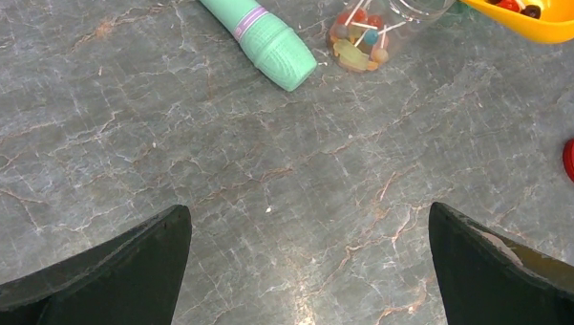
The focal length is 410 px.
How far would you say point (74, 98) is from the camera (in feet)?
1.071

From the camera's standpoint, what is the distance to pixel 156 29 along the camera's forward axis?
0.356 metres

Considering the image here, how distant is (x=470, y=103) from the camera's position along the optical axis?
44.1 centimetres

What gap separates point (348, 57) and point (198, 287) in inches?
9.46

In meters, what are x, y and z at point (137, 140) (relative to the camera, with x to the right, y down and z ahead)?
(-0.118, -0.017, 0.334)

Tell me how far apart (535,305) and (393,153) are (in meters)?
0.332

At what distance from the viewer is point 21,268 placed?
295 millimetres

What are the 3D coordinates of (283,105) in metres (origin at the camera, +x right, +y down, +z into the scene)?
(-0.003, -0.051, 0.376)

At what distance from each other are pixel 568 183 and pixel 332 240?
31.0 centimetres

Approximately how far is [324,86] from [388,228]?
0.147 metres

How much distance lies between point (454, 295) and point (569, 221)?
43.1cm

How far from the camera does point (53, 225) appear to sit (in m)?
0.305

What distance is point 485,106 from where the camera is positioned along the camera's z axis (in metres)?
0.447

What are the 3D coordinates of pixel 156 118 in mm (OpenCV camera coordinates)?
(-105, -36, 341)

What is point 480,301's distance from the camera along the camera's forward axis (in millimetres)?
100

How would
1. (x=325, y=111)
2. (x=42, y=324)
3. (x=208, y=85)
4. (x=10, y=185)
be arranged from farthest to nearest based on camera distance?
(x=325, y=111) > (x=208, y=85) > (x=10, y=185) > (x=42, y=324)

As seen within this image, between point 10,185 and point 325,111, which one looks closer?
point 10,185

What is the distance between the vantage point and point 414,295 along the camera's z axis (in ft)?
1.234

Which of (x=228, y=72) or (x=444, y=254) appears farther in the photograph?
(x=228, y=72)

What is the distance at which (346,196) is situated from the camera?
376 millimetres

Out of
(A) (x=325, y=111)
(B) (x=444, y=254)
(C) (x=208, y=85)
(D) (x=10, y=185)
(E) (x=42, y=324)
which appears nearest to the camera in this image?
(E) (x=42, y=324)

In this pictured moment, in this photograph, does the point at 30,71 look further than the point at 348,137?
No

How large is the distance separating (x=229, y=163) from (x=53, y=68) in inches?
6.01
